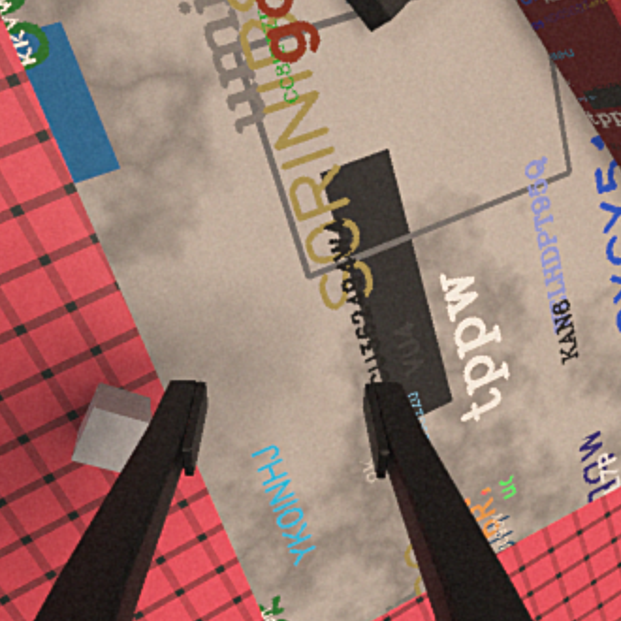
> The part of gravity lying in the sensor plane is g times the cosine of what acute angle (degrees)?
About 65°
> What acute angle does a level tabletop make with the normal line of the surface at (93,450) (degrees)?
About 90°
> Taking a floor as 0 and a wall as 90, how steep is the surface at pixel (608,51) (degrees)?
About 90°
